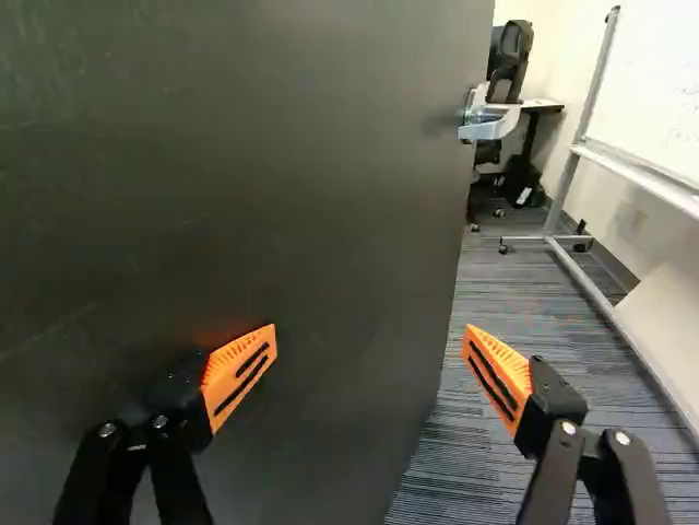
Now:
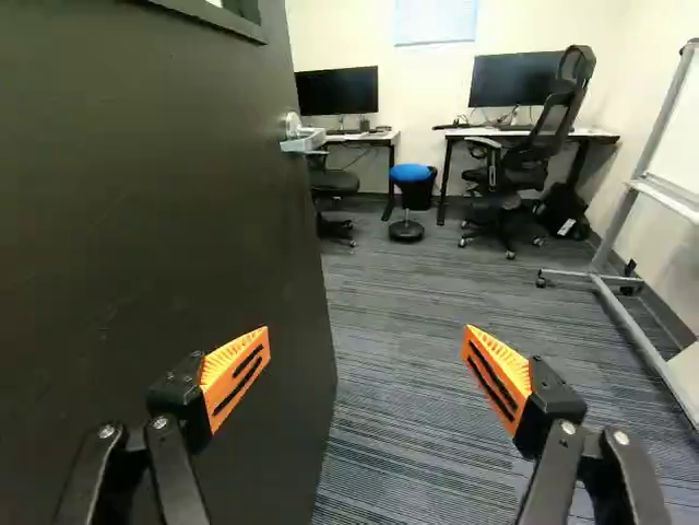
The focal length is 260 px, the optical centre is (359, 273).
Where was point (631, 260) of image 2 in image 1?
[582, 220]
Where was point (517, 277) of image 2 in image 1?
[481, 247]
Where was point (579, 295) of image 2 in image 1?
[537, 257]
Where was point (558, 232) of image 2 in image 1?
[517, 201]
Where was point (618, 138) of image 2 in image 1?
[563, 107]
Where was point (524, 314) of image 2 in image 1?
[490, 280]
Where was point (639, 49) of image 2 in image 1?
[575, 19]
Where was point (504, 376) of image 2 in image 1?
on the gripper
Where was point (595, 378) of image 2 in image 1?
[554, 329]
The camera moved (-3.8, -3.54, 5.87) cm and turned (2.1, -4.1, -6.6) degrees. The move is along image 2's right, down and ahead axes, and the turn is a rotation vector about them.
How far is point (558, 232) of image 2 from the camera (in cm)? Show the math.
Same point in image 1: (517, 201)
Lens distortion: small
Without the rotation = (517, 201) rotated by (-2.1, 4.1, 6.6) degrees = (549, 228)
Shift in x = 549 - 558 = -9 px, too small to triangulate
Depth ~ 211.0 cm
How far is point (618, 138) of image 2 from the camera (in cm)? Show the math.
Same point in image 1: (563, 107)
Lens distortion: too large to triangulate
Depth ~ 181.7 cm
